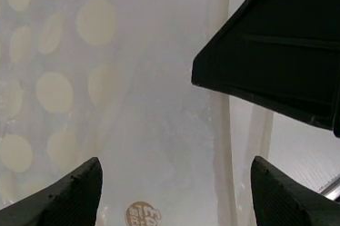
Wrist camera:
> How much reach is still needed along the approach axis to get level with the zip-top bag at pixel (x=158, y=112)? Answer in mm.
The zip-top bag at pixel (x=158, y=112) is 135 mm ahead.
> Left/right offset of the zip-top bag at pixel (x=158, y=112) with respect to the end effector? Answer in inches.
0.6 in to the left.
